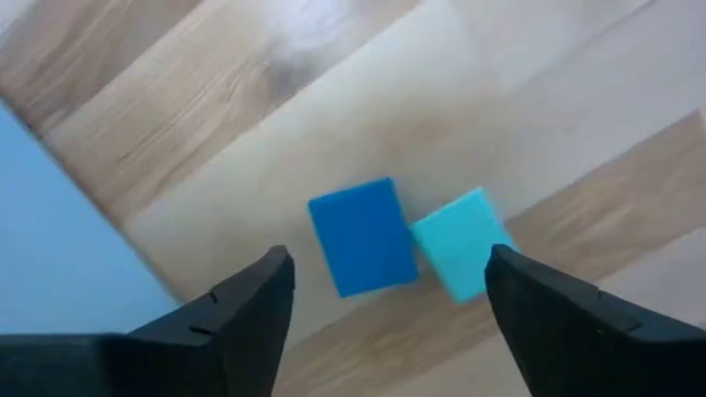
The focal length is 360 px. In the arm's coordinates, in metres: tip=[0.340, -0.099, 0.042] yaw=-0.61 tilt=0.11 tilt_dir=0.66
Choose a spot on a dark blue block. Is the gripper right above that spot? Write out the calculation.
Dark blue block: at (362, 236)
Where the gripper would land: (382, 242)
Gap right in the picture ≈ -0.008 m
Gap up in the picture ≈ 0.002 m
Picture right, in the arm's axes = (cos(yaw), sin(yaw)) = (cos(-0.61), sin(-0.61)) = (0.820, -0.573)
Picture up, in the arm's axes = (-sin(yaw), cos(yaw)) = (0.573, 0.820)
Move = gap right × picture right + gap up × picture up = -0.008 × (0.820, -0.573) + 0.002 × (0.573, 0.820) = (-0.005, 0.006) m
New position = tip + move = (0.340, -0.099) + (-0.005, 0.006) = (0.335, -0.093) m
Length of the move = √((-0.005)² + 0.006²) = 0.008 m
Lined up (within 0.02 m)? 0.008 < 0.02, so yes
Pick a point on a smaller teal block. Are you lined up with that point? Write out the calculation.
Smaller teal block: at (461, 243)
Where the gripper would land: (382, 242)
Gap right in the picture ≈ 0.029 m
Gap up in the picture ≈ -0.001 m
Picture right, in the arm's axes = (cos(yaw), sin(yaw)) = (cos(-0.61), sin(-0.61)) = (0.820, -0.573)
Picture up, in the arm's axes = (-sin(yaw), cos(yaw)) = (0.573, 0.820)
Move = gap right × picture right + gap up × picture up = 0.029 × (0.820, -0.573) + (-0.001) × (0.573, 0.820) = (0.023, -0.017) m
New position = tip + move = (0.340, -0.099) + (0.023, -0.017) = (0.363, -0.116) m
Length of the move = √(0.023² + (-0.017)²) = 0.029 m
Lined up (within 0.02 m)? 0.029 ≥ 0.02, so no
